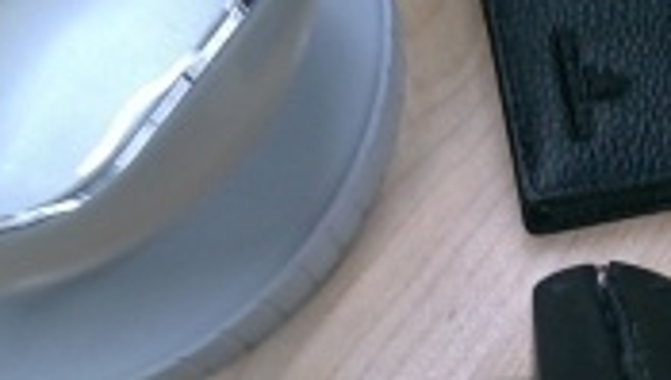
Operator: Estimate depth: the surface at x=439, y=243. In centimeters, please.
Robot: about 19.1 cm
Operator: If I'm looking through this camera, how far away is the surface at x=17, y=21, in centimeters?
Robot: about 21.3 cm
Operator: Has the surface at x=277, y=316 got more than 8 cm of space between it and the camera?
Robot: yes
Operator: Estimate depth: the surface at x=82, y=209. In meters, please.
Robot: about 0.134 m
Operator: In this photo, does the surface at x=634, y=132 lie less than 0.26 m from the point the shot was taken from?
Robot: yes
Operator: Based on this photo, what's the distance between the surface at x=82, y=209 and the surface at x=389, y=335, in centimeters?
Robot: about 7.6 cm
